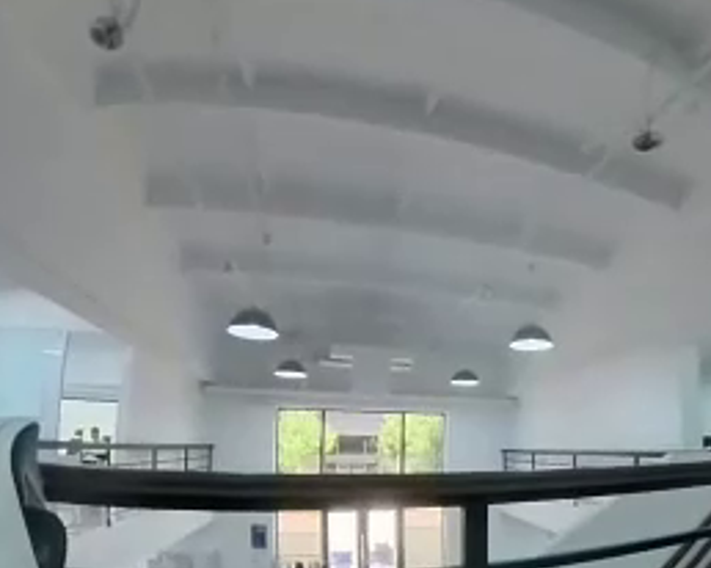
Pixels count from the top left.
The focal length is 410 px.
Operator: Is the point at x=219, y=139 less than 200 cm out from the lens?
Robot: nope
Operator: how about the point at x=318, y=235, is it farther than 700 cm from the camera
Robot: nope
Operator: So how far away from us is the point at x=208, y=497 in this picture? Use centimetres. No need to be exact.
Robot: approx. 80 cm
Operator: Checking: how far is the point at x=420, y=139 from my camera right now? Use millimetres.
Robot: approx. 3846 mm
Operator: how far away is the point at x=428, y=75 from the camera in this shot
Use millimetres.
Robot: approx. 3220 mm
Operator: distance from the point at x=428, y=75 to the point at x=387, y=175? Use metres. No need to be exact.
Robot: approx. 1.30 m
